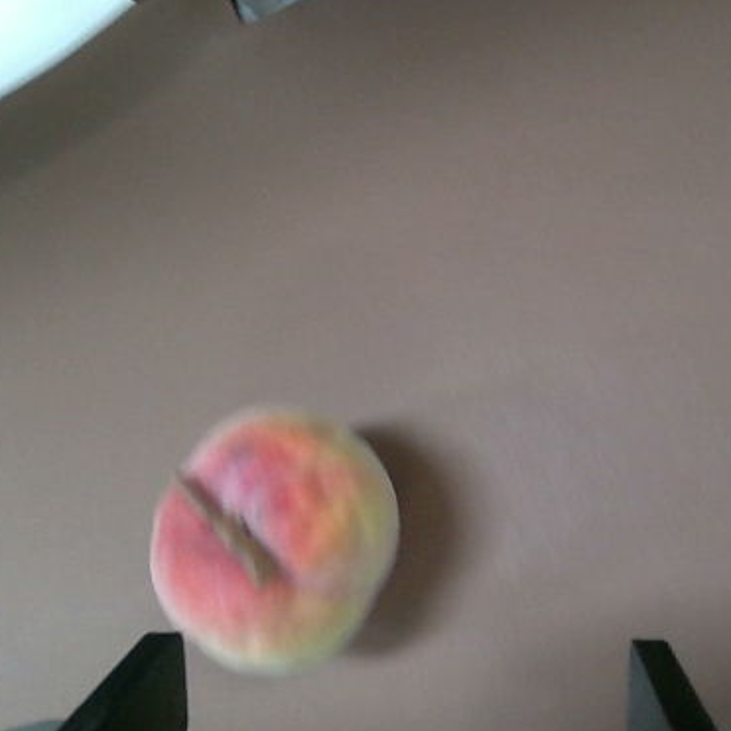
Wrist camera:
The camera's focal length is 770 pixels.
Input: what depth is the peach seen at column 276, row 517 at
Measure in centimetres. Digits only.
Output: 21.9
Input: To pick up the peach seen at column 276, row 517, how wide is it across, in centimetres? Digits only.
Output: 7.3
